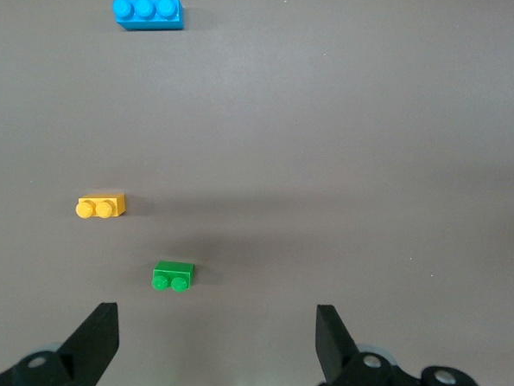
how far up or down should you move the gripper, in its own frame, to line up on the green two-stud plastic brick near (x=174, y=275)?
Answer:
You'd move 124 millimetres down.
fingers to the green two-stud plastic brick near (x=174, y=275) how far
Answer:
Around 417 millimetres, I'd say.
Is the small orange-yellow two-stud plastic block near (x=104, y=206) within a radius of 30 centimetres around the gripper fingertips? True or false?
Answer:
False
